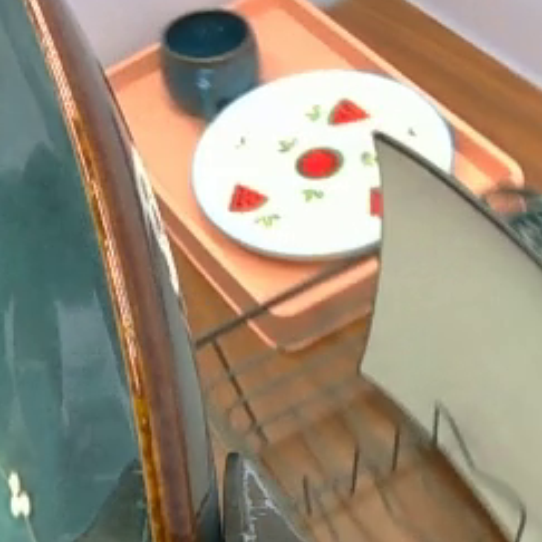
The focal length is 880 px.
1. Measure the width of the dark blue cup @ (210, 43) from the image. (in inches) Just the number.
3.1
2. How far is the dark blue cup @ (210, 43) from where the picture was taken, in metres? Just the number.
0.763
